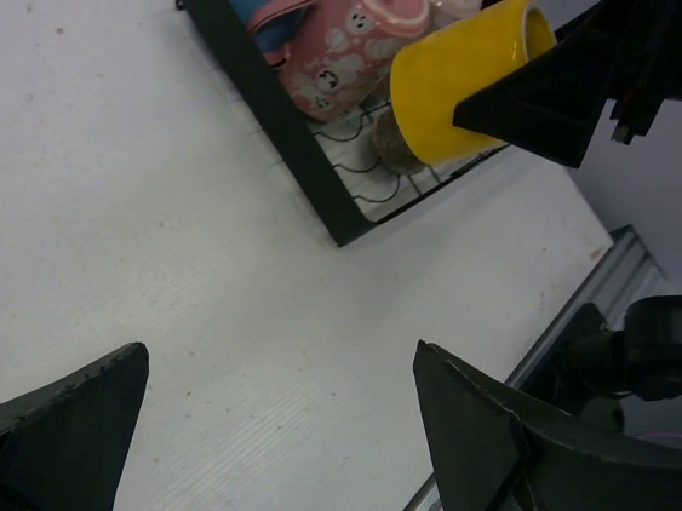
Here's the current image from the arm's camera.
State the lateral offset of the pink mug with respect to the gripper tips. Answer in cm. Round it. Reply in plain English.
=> Maybe 5 cm right.
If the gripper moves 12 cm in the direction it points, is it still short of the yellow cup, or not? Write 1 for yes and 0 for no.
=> 1
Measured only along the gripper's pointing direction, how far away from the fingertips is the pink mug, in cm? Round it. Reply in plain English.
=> That'd be 31 cm.
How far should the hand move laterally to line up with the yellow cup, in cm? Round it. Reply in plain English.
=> It's 10 cm right.
